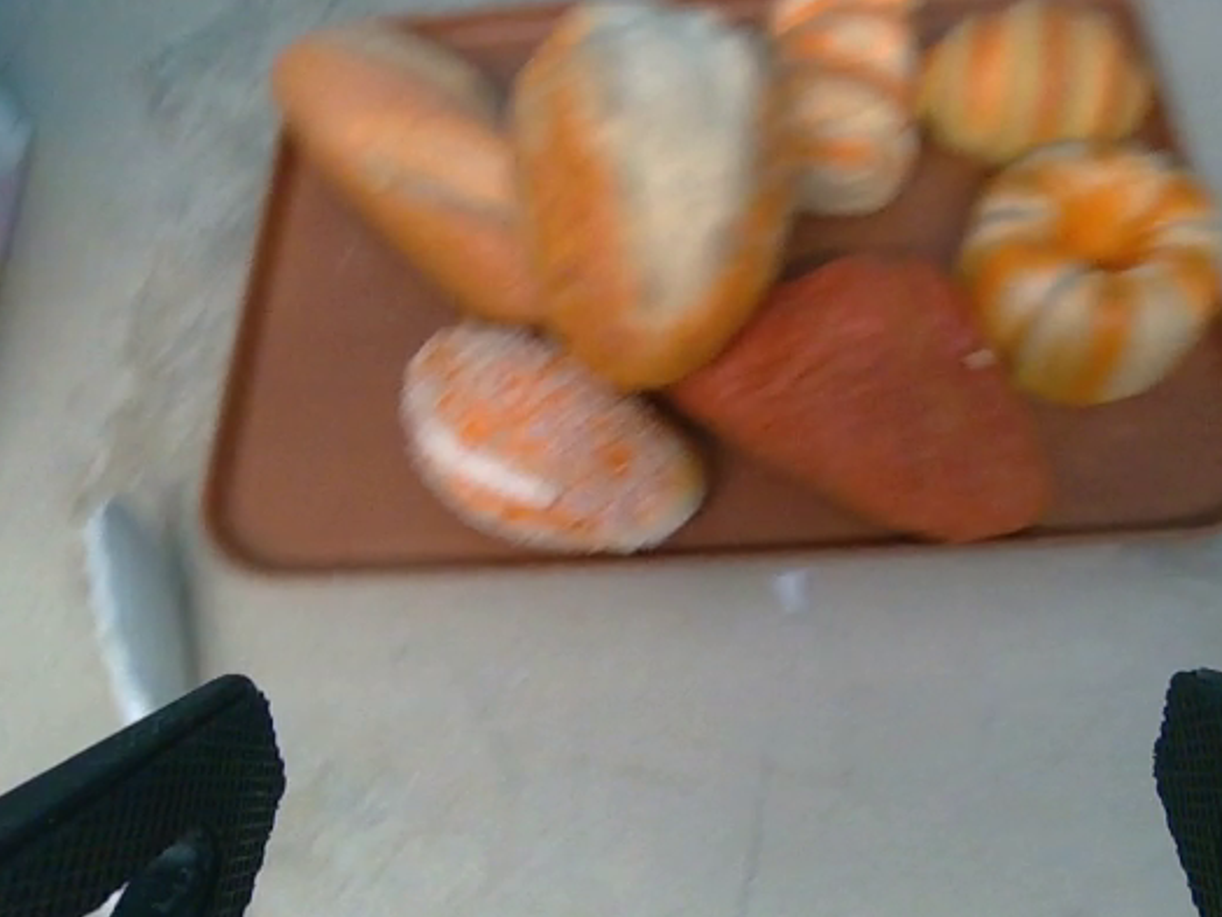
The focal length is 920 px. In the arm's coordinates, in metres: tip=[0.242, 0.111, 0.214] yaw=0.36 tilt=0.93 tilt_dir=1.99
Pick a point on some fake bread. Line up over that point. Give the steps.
Fake bread: pixel (658, 185)
Where the gripper would land: (776, 805)
Error right in the image ≈ -0.027 m
Error up in the image ≈ 0.165 m
Image right, in the arm's axes = (cos(yaw), sin(yaw)) = (cos(0.36), sin(0.36)) = (0.936, 0.352)
Image up, in the arm's axes = (-sin(yaw), cos(yaw)) = (-0.352, 0.936)
Move = error right × image right + error up × image up = -0.027 × (0.936, 0.352) + 0.165 × (-0.352, 0.936) = (-0.083, 0.145) m
Target = tip + move = (0.242, 0.111) + (-0.083, 0.145) = (0.159, 0.256) m
Distance to move = √((-0.083)² + 0.145²) = 0.167 m
Lined up before moving (within 0.02 m)? 0.167 ≥ 0.02, so no
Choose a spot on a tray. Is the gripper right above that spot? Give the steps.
Tray: pixel (1122, 453)
Where the gripper would land: (776, 805)
Error right in the image ≈ 0.124 m
Error up in the image ≈ 0.114 m
Image right, in the arm's axes = (cos(yaw), sin(yaw)) = (cos(0.36), sin(0.36)) = (0.936, 0.352)
Image up, in the arm's axes = (-sin(yaw), cos(yaw)) = (-0.352, 0.936)
Move = error right × image right + error up × image up = 0.124 × (0.936, 0.352) + 0.114 × (-0.352, 0.936) = (0.076, 0.150) m
Target = tip + move = (0.242, 0.111) + (0.076, 0.150) = (0.318, 0.261) m
Distance to move = √(0.076² + 0.150²) = 0.168 m
Lined up (within 0.02 m)? 0.168 ≥ 0.02, so no
